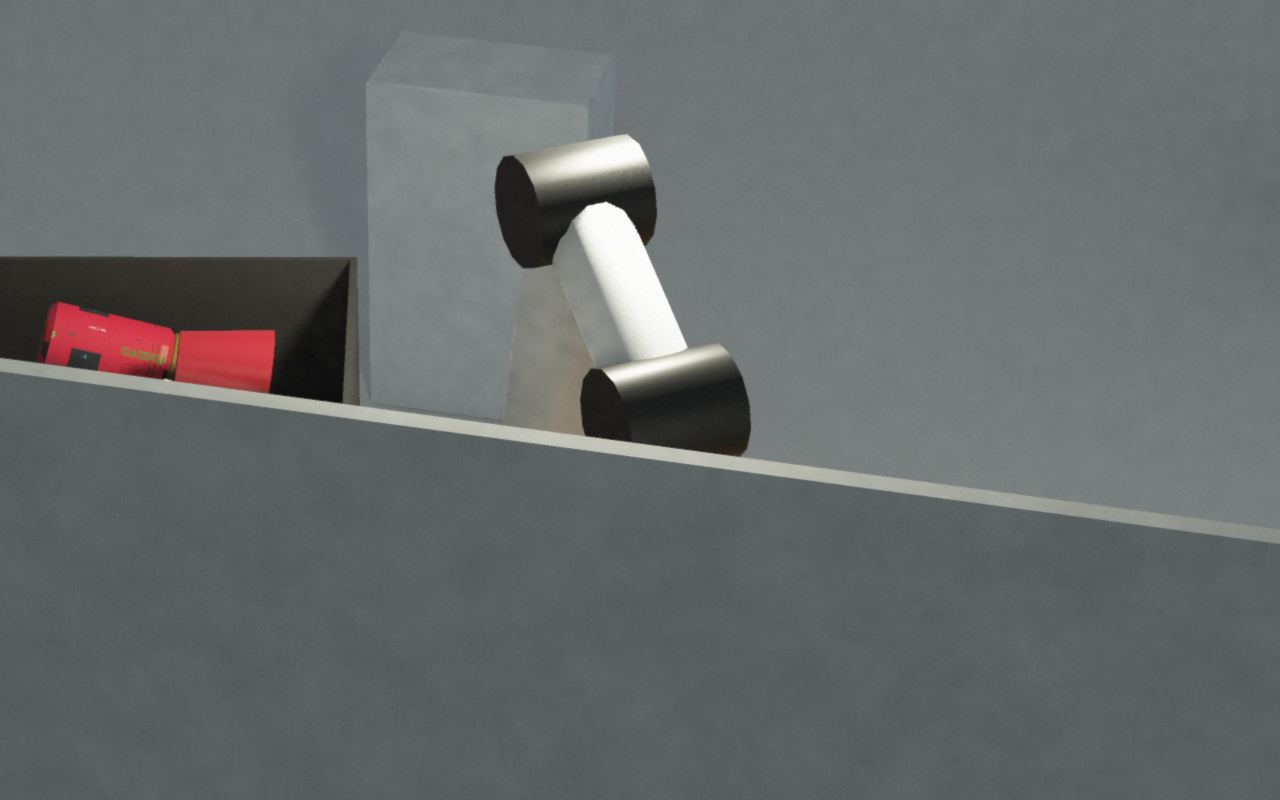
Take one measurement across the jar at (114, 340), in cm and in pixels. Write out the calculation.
True size ≈ 13.8 cm
Edge pixels: (43, 331), (176, 349)
Size in the image = √((176 − 43)² + (349 − 331)²) = 134 px
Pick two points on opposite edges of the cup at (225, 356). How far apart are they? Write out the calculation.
True size ≈ 9.7 cm
Edge pixels: (177, 351), (272, 362)
Size in the image = √((272 − 177)² + (362 − 351)²) = 96 px
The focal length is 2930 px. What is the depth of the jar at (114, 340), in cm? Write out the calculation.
Distance = focal length × true size ÷ size in the image = 2930 × 13.8 ÷ 134 = 301.7 cm
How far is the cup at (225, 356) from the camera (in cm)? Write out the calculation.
Distance = focal length × true size ÷ size in the image = 2930 × 9.7 ÷ 96 = 296.1 cm
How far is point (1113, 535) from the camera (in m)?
2.21
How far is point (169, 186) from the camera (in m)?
5.79
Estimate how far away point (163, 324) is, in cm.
320.7
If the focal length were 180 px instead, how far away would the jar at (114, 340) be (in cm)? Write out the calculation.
Distance = focal length × true size ÷ size in the image = 180 × 13.8 ÷ 134 = 18.5 cm
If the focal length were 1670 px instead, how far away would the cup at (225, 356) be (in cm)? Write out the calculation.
Distance = focal length × true size ÷ size in the image = 1670 × 9.7 ÷ 96 = 168.7 cm
